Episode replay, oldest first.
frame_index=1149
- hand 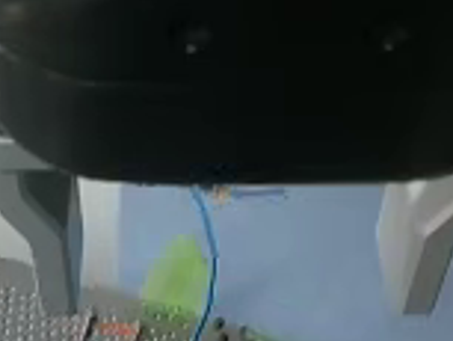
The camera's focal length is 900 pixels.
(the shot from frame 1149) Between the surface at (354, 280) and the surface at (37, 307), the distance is 19 inches.
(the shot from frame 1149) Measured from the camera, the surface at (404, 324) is 44 inches away.
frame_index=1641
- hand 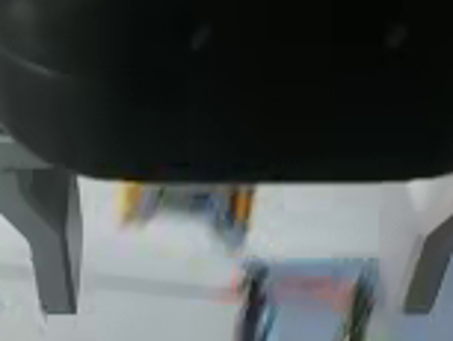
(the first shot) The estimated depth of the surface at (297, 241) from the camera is 46 inches.
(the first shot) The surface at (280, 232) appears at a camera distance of 47 inches.
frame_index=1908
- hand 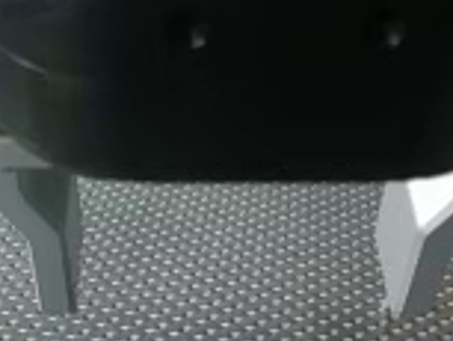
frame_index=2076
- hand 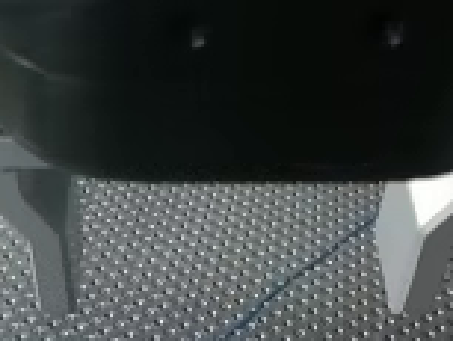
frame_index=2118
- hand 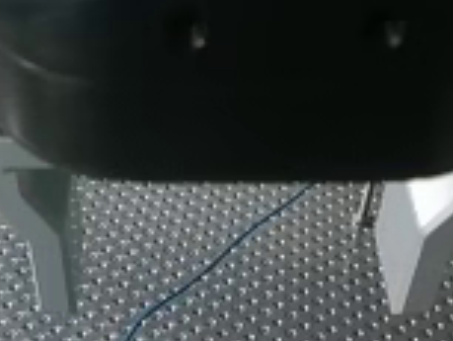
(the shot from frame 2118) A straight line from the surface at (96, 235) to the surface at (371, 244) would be 9 inches long.
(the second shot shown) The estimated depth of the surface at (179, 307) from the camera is 43 inches.
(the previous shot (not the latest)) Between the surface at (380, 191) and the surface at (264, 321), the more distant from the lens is the surface at (380, 191).
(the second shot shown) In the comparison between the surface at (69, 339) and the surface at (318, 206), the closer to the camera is the surface at (69, 339).
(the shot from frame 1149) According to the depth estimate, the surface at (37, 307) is 32 inches from the camera.
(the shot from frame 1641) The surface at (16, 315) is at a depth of 42 inches.
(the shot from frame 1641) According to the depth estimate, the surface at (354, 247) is 48 inches from the camera.
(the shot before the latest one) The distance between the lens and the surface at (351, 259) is 31 inches.
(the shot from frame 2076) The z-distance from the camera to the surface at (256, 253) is 31 inches.
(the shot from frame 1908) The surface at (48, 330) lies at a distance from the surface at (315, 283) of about 9 inches.
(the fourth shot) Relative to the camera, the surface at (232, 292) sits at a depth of 29 inches.
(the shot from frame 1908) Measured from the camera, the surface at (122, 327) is 28 inches away.
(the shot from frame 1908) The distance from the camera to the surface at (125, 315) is 29 inches.
